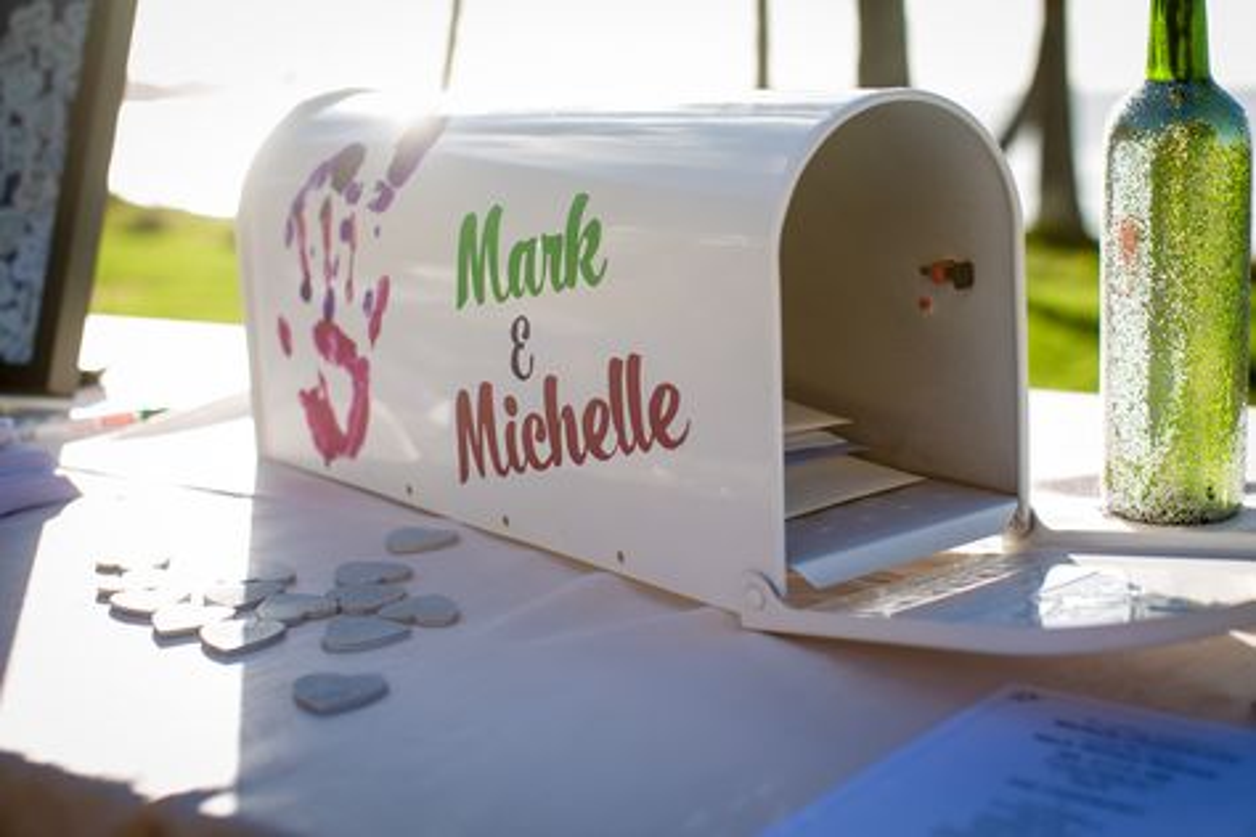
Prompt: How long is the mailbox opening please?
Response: about 20 centimeters

